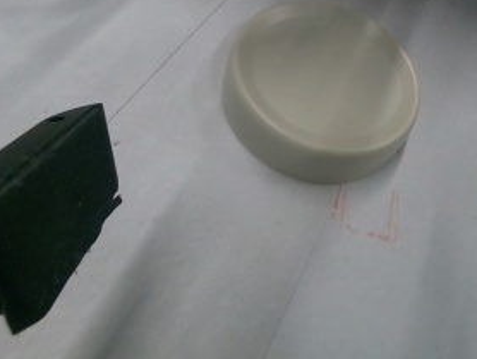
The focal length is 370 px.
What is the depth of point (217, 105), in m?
0.16
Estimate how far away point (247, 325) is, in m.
0.12
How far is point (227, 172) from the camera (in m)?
0.14
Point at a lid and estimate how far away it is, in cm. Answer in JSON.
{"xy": [321, 88], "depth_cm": 14.9}
